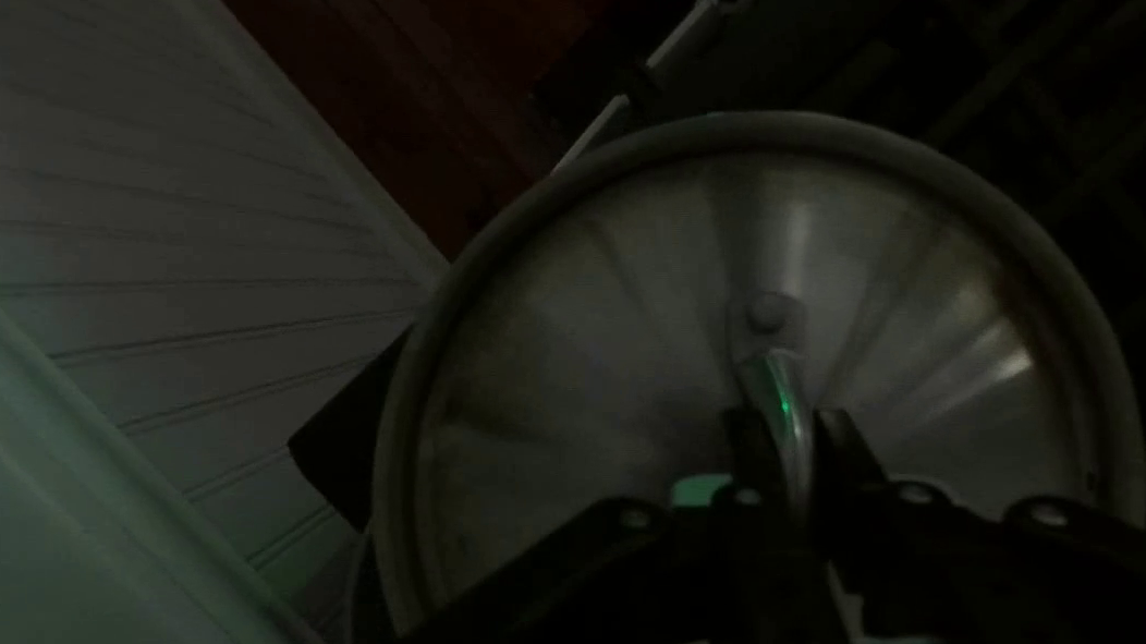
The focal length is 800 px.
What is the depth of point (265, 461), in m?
0.458
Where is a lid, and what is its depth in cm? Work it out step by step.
Position in the image: (594, 315)
Edges: (388, 398), (1092, 295)
Span in the image = sqrt((1092 - 388)^2 + (398 - 295)^2) = 711 px
Actual span: about 16.8 cm
Depth = focal length * actual span / span in the image = 800 * 16.8 / 711 = 18.9 cm
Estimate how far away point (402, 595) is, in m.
0.186
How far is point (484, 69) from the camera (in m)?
1.296
